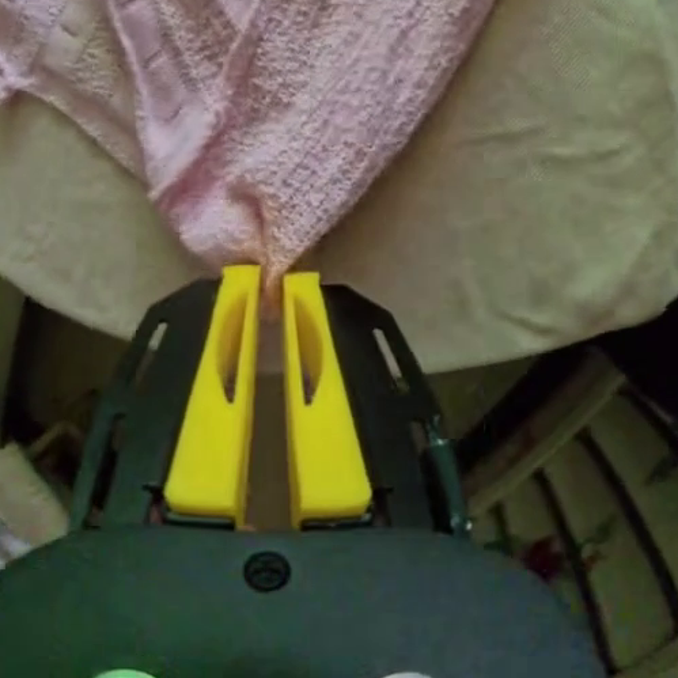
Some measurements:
[INFO] depth at the surface at (175, 271): 20.0 cm.
[INFO] depth at the surface at (379, 589): 5.2 cm.
[INFO] depth at the surface at (518, 477): 85.3 cm.
[INFO] depth at the surface at (223, 154): 16.1 cm.
